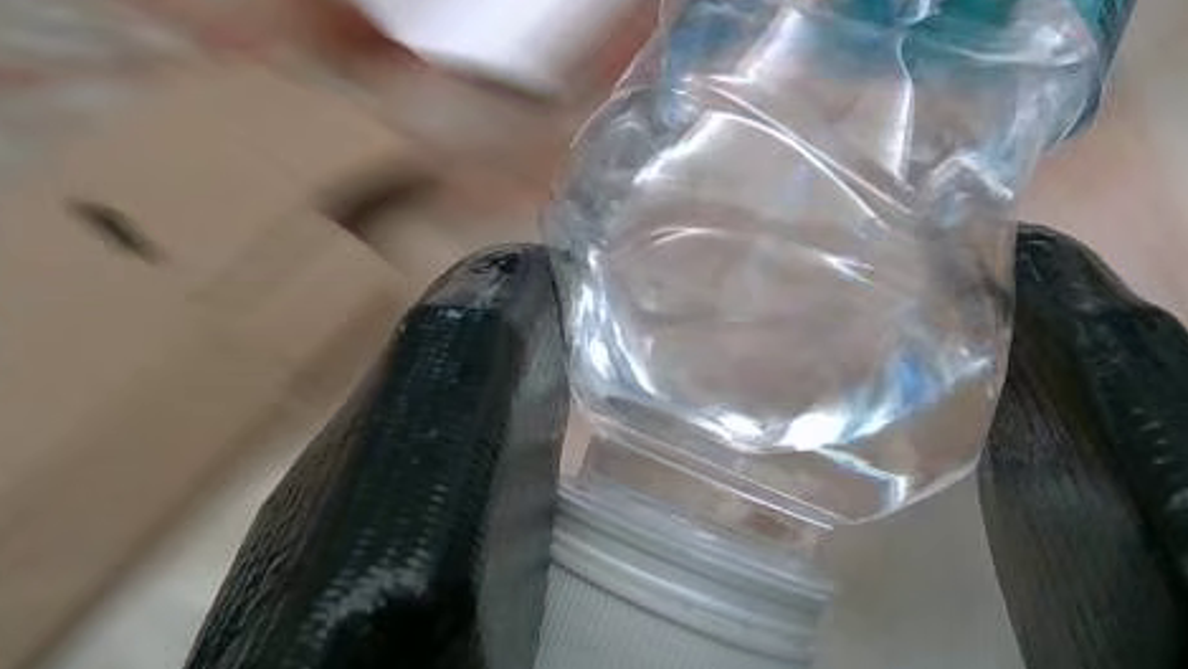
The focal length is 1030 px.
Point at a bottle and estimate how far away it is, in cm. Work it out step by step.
Location: (900, 77)
Opposite edges: (641, 56), (1018, 190)
Apparent size = sqrt((1018 - 641)^2 + (190 - 56)^2) = 400 px
Real size ≈ 4.0 cm
Distance from the camera = focal length * real size / apparent size = 1030 * 4.0 / 400 = 10.3 cm
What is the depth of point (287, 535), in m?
0.06
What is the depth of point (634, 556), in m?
0.09
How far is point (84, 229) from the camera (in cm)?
26.0
